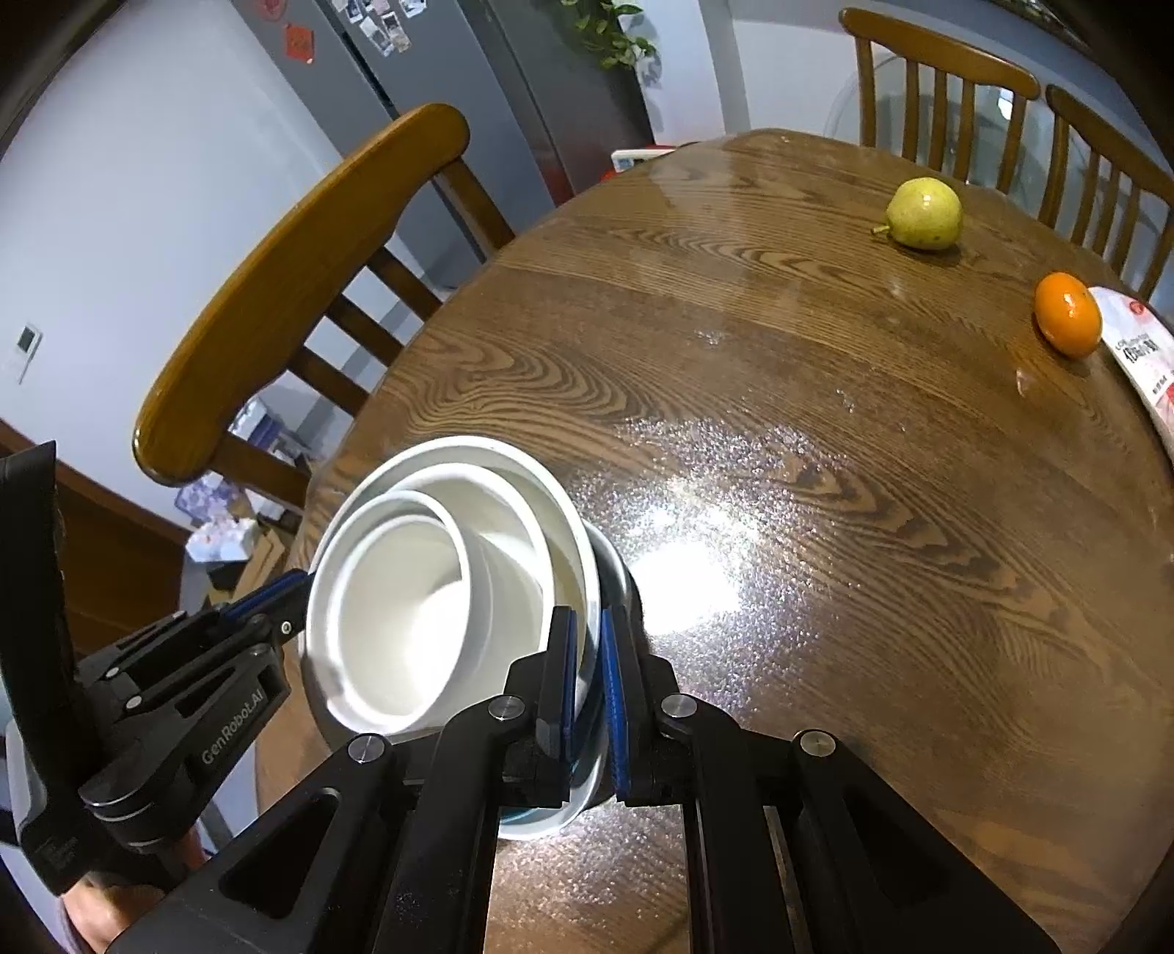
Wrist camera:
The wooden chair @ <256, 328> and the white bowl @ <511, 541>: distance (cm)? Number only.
32.4
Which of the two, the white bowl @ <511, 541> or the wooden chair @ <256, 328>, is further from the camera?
wooden chair
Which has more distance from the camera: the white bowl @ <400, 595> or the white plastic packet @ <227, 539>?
white plastic packet
